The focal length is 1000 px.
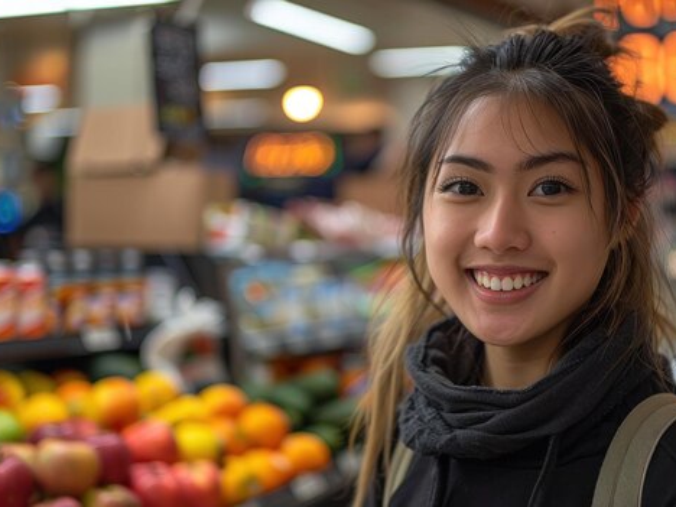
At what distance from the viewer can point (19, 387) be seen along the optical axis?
3.26 meters

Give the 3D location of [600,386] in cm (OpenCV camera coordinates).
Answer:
(37, 19, 141)

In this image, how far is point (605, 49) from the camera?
1.71 metres

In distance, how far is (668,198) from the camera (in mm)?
8069

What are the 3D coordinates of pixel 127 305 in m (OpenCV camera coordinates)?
(-0.80, 0.20, 3.83)

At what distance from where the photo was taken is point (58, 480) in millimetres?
2445

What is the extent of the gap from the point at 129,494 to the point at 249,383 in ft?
5.14

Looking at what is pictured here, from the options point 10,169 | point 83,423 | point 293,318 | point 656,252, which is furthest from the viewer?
point 10,169

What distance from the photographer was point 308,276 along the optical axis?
17.4 ft

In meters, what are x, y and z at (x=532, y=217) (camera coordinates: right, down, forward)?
(0.28, -0.05, 1.44)

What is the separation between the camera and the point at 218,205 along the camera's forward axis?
5.50 m

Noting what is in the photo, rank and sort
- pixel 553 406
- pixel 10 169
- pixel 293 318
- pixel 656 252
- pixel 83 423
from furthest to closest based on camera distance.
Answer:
pixel 10 169
pixel 293 318
pixel 83 423
pixel 656 252
pixel 553 406

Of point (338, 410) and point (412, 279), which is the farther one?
point (338, 410)

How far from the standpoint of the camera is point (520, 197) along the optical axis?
57.2 inches

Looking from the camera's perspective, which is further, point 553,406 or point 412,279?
point 412,279

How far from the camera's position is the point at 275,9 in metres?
8.25

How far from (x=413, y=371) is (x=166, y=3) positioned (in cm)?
425

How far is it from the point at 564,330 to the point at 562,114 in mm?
336

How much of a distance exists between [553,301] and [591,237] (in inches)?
4.2

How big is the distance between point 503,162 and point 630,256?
292 mm

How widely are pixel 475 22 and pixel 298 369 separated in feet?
8.35

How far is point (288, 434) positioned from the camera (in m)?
3.79

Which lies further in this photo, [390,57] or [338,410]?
[390,57]
